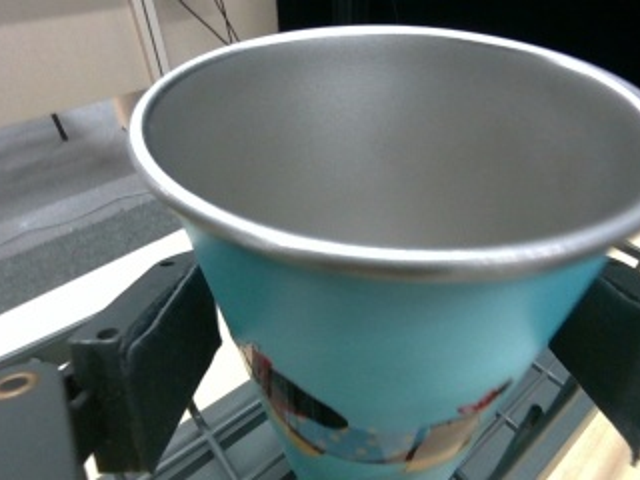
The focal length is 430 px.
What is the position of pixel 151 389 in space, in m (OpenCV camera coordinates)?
(-0.027, 0.024, 0.071)

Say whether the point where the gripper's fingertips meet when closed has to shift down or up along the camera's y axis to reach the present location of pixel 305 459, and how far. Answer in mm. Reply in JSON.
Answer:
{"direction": "down", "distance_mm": 35}

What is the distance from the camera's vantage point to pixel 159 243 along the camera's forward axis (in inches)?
11.62

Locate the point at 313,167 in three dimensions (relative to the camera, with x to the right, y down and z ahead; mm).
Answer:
(-1, -17, 99)

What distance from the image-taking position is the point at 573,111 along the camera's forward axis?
0.267 ft

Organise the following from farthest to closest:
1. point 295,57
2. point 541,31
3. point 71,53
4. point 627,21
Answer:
point 71,53, point 541,31, point 627,21, point 295,57

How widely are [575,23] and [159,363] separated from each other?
92.5 cm

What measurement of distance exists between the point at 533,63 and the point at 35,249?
5.022 feet

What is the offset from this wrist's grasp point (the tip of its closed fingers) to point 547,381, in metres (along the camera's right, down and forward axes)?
(0.080, 0.055, 0.069)

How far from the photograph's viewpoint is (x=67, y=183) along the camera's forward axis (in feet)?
5.274

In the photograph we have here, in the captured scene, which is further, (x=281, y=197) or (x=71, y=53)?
(x=71, y=53)

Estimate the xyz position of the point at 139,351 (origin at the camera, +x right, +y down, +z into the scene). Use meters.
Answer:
(-0.027, 0.017, 0.067)

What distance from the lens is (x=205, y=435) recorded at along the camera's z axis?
15.4 centimetres

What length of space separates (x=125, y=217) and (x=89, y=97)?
37.4 cm

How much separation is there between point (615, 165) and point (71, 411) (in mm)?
84

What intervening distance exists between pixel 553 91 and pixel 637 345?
0.051m

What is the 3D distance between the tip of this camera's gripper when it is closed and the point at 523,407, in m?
0.109

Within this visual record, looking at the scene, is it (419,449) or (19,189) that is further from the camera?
(19,189)

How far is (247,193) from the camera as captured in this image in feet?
0.307

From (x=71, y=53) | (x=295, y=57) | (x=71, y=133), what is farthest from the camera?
(x=71, y=133)

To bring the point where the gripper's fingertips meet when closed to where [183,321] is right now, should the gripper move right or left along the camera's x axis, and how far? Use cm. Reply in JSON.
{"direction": "left", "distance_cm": 4.3}

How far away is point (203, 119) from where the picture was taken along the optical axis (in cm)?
7.8

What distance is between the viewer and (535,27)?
0.809 metres

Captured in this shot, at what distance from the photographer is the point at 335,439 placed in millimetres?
68

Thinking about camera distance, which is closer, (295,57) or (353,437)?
(353,437)

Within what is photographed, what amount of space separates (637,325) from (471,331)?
0.042m

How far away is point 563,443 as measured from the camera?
0.167 metres
